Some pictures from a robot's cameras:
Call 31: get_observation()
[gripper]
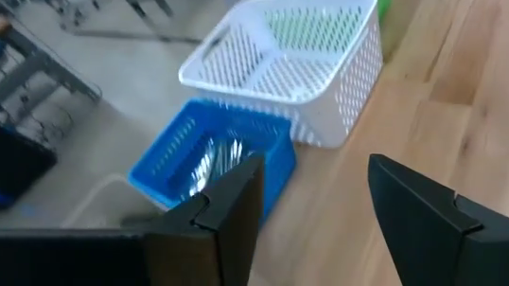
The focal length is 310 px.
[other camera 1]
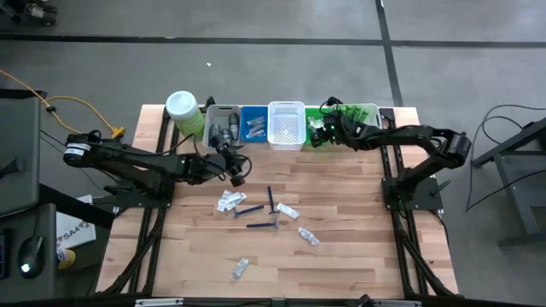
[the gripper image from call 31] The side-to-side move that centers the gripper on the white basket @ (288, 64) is 1.2 cm left.
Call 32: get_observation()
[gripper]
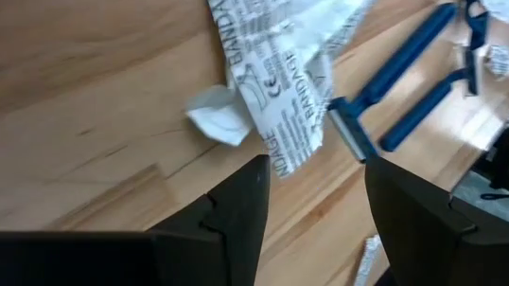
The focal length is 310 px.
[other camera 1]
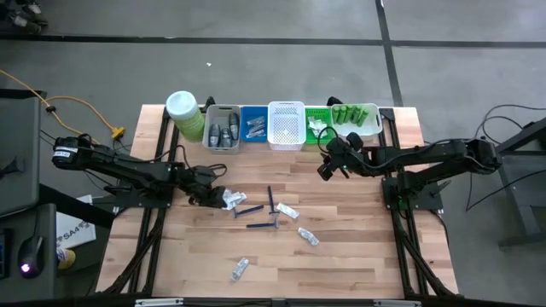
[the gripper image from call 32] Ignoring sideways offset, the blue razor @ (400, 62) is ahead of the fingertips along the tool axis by 6.5 cm.
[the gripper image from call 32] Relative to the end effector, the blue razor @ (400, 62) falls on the right.
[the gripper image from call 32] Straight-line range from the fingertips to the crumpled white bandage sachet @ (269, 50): 4.5 cm.
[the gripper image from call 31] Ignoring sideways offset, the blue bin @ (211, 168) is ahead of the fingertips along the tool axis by 20.7 cm.
